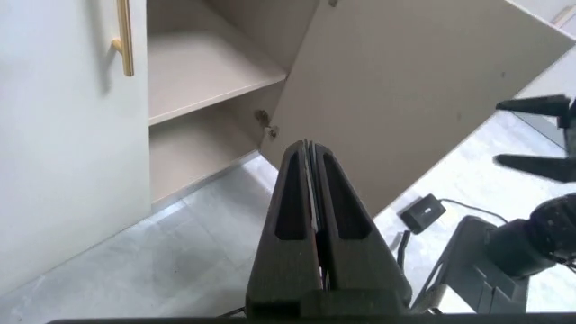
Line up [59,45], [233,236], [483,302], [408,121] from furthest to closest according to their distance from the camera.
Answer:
[233,236] → [408,121] → [483,302] → [59,45]

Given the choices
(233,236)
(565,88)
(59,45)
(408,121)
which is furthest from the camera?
(565,88)

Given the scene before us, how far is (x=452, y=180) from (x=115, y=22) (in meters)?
1.417

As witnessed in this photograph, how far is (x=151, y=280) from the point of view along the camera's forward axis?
2.343 feet

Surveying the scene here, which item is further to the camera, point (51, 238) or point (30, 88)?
point (51, 238)

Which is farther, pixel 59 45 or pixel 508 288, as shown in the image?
pixel 508 288

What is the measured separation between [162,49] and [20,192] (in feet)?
1.240

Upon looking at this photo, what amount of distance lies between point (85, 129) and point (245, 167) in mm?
602

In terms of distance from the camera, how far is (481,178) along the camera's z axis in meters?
1.428

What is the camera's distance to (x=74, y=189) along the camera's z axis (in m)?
0.449

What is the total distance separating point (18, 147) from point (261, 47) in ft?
1.778

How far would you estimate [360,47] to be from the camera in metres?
0.583

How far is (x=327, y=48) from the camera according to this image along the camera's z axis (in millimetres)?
623

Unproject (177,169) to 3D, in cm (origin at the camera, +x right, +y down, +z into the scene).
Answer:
(-28.1, 1.3, 76.2)

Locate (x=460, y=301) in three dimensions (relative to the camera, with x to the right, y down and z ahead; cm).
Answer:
(26.4, 20.7, 43.9)

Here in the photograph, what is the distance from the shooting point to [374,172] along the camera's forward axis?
710 millimetres

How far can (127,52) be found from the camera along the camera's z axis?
0.334 metres

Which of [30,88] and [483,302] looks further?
[483,302]

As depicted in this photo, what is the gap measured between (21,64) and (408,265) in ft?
3.582

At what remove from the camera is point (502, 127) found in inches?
71.12

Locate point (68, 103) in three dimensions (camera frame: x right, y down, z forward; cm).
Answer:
(-25.6, -7.1, 34.4)

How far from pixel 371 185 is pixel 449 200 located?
2.376 feet

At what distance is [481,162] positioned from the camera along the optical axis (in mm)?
1504
